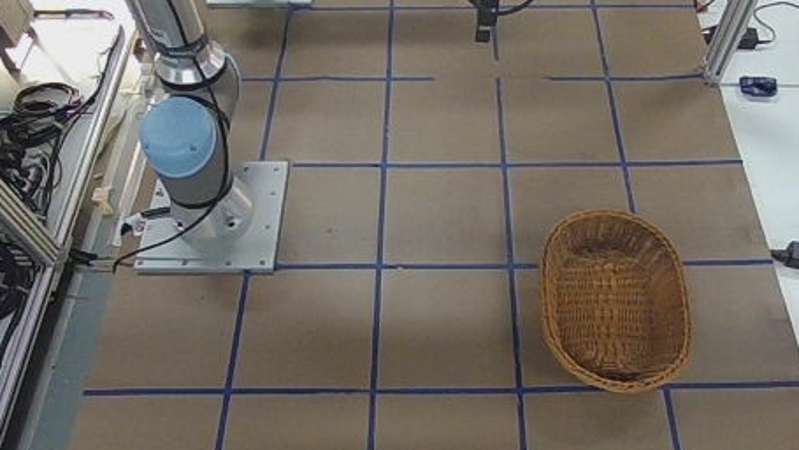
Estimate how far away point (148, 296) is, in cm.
115.5
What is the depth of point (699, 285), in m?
1.156
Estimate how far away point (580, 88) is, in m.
1.403
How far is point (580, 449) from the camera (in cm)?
101.3
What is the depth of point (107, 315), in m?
1.136
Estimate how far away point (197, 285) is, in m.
1.164
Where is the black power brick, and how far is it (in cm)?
(796, 254), 126.5 cm
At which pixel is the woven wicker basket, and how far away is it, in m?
(615, 283), 1.141 m
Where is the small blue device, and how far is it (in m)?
(754, 85), 1.495 m
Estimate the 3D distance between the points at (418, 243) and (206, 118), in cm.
42.0
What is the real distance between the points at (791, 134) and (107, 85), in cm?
223.4
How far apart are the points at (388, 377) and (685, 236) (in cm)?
61.8
